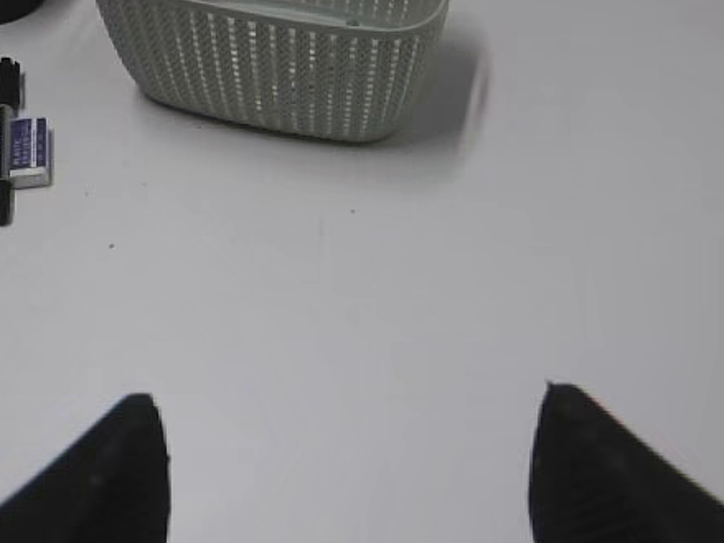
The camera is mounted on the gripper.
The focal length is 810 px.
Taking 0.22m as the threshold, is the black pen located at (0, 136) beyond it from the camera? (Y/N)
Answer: Y.
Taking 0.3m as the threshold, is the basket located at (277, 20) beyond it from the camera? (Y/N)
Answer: Y.
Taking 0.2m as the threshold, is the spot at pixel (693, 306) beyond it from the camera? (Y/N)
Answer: Y.
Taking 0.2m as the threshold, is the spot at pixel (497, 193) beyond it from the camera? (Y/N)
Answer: Y.
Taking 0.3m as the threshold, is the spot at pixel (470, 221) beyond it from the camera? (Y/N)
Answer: Y.
